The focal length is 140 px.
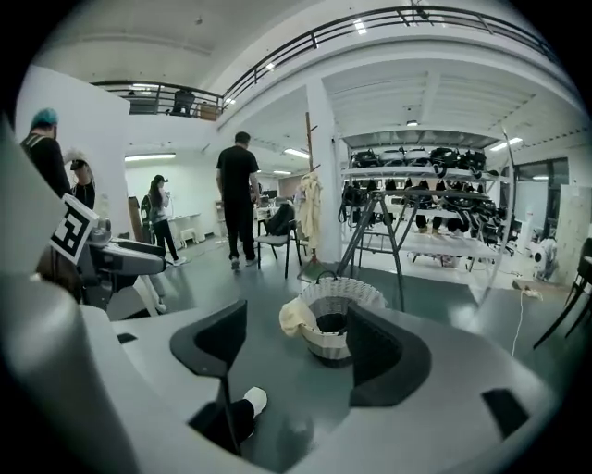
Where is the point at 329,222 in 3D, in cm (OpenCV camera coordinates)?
(40.2, -13.4, 161.8)

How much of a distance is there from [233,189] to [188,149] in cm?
315.9

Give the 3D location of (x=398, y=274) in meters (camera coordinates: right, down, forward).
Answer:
(0.649, 0.257, 0.750)

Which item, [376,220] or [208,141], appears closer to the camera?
[376,220]

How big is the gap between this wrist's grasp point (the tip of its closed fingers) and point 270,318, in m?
1.120

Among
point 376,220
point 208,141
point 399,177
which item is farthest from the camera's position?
point 208,141

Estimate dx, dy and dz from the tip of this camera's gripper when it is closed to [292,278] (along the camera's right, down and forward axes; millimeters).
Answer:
(-27, 452, 1441)

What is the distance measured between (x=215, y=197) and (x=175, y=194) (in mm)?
1169

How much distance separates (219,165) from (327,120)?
1398mm

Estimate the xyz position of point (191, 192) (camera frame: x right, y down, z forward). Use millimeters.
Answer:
(-2864, -1156, 3247)

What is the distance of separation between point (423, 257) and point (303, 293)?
7.620ft

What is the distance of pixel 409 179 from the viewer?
4.941 ft

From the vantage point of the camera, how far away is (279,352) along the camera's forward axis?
73.0 cm

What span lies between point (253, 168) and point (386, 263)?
211.3cm

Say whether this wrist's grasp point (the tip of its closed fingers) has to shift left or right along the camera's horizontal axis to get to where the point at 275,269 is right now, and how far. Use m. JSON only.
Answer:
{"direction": "left", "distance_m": 0.260}

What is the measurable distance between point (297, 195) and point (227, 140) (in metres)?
2.850

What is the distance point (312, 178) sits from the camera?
1229 millimetres

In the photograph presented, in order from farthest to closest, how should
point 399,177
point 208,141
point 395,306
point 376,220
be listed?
point 208,141
point 376,220
point 399,177
point 395,306

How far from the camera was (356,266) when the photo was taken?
165.4 centimetres

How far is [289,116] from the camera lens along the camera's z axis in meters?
2.351

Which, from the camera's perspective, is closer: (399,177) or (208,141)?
(399,177)

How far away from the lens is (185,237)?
296.6 cm

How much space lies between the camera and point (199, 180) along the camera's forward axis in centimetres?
336.2

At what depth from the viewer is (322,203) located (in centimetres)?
161.0

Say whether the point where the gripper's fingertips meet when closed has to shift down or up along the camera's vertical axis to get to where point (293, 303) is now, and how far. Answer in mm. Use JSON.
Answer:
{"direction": "down", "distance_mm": 280}

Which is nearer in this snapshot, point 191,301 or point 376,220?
point 191,301

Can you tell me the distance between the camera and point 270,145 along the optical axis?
3.815 meters
